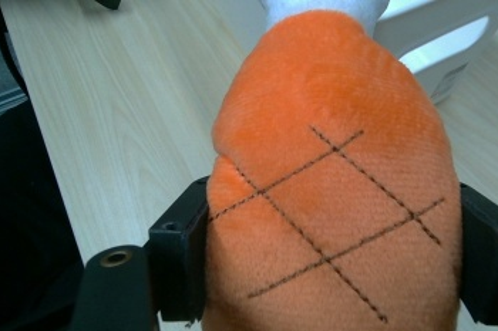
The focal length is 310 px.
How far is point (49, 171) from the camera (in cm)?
37.8
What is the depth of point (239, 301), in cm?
6.9
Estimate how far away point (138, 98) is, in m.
0.316
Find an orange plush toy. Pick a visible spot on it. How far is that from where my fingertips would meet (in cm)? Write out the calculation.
Where the fingertips would meet: pixel (319, 188), depth ≈ 11.2 cm
Orange plush toy: pixel (335, 250), depth ≈ 6.7 cm
Forward = object depth - fingertip depth = 6.7 - 11.2 = -4.5 cm
Right of the fingertips ≈ 0.0 cm
Down from the fingertips ≈ 1.1 cm
Distance = √(forward² + right² + down²) = √((-4.5)² + 0.0² + 1.1²) = 4.6 cm
